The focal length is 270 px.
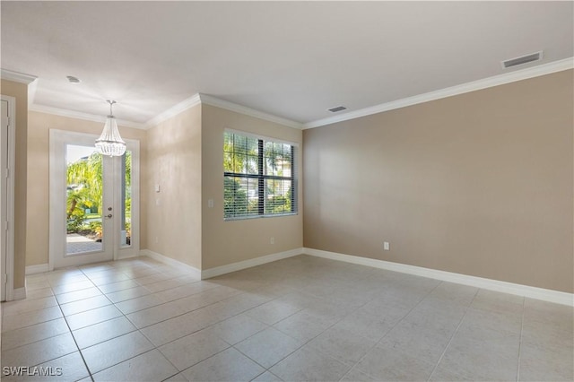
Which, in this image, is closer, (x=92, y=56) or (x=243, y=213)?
(x=92, y=56)

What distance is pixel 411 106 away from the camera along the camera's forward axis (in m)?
4.25

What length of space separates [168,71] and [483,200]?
4408 millimetres

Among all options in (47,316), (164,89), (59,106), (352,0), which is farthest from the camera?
(59,106)

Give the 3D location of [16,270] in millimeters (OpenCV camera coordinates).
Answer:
(-3270, 960, 3223)

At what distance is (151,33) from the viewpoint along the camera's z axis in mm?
2471

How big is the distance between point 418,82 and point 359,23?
1.70 metres

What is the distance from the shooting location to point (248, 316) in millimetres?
2797

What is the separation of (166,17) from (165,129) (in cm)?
309

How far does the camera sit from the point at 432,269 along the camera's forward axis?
158 inches

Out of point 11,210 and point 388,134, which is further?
point 388,134

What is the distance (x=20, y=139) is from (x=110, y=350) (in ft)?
9.39

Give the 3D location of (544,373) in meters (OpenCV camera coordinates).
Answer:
(1.85, 1.31, 1.92)

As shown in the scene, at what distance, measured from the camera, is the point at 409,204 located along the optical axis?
4254 mm

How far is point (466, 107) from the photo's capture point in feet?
12.2

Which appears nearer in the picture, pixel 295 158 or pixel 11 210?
pixel 11 210

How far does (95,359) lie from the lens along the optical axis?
6.82 ft

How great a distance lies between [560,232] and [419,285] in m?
1.69

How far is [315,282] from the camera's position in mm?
3881

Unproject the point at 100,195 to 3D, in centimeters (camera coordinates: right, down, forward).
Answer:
(-355, 8, 505)

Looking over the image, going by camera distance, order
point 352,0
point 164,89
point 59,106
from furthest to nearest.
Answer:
point 59,106 → point 164,89 → point 352,0

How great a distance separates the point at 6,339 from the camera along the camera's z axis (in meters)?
2.33

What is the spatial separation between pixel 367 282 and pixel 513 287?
178cm
